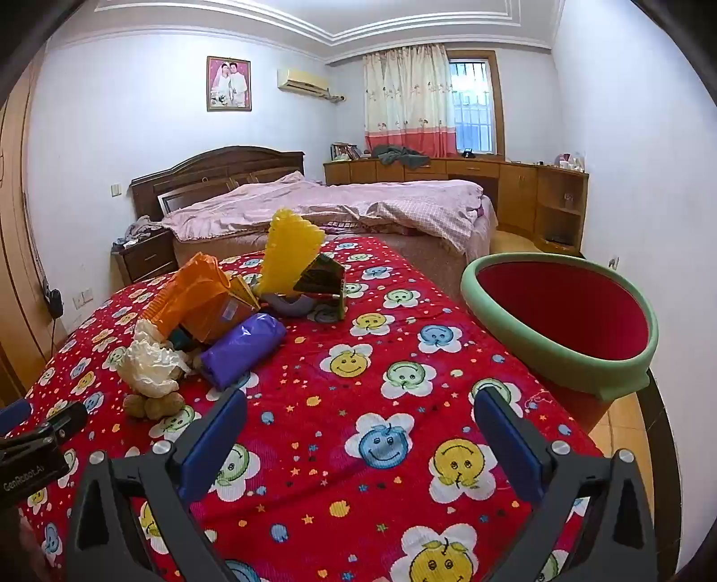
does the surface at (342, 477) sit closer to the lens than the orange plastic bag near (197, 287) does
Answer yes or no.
yes
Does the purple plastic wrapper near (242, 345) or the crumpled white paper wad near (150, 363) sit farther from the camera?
the purple plastic wrapper
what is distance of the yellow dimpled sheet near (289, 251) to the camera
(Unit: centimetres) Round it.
26cm
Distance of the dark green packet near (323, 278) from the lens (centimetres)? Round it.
25cm
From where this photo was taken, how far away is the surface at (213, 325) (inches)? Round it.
8in
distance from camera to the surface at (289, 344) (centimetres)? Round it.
22cm
